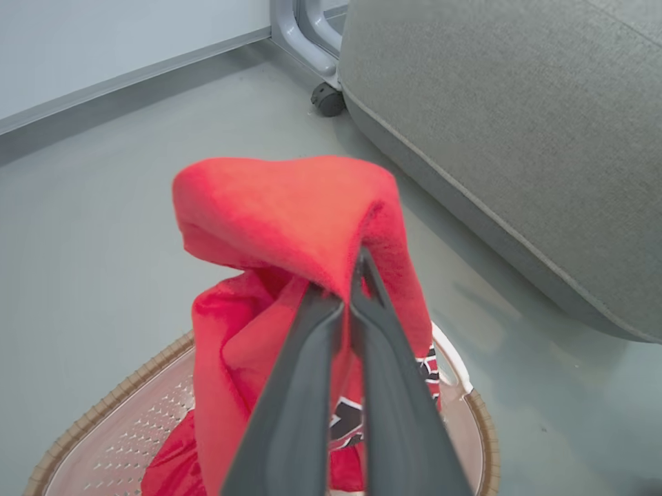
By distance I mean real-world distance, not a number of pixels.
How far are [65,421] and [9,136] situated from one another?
43.0 centimetres

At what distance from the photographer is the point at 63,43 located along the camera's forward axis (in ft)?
1.328

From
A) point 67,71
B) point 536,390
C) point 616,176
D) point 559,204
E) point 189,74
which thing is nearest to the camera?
point 616,176

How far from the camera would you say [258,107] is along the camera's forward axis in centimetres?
58.4

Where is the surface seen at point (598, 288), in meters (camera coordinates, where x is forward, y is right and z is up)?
(0.330, 0.269, -0.041)

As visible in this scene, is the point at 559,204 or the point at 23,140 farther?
the point at 23,140

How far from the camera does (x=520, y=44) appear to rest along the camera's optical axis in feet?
0.916

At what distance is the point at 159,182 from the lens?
1.579 feet

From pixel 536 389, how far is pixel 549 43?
0.354 meters

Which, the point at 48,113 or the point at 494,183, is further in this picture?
the point at 48,113

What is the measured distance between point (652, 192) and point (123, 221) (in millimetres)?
562

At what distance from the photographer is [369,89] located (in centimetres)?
43.0

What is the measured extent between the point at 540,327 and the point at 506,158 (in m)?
0.225

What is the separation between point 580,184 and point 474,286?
0.192 metres

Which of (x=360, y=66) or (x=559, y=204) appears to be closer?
(x=559, y=204)

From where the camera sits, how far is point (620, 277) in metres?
0.308

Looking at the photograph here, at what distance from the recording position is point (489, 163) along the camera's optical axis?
0.353m

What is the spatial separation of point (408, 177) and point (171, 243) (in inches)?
14.12

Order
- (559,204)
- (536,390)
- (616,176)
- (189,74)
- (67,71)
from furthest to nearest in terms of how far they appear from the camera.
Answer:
(189,74) → (67,71) → (536,390) → (559,204) → (616,176)

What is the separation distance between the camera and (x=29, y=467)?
1.026ft

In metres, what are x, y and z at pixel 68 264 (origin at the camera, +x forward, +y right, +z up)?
(0.408, -0.318, -0.021)

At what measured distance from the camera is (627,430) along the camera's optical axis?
359mm

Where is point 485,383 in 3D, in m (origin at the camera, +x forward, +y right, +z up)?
(0.377, 0.174, -0.152)
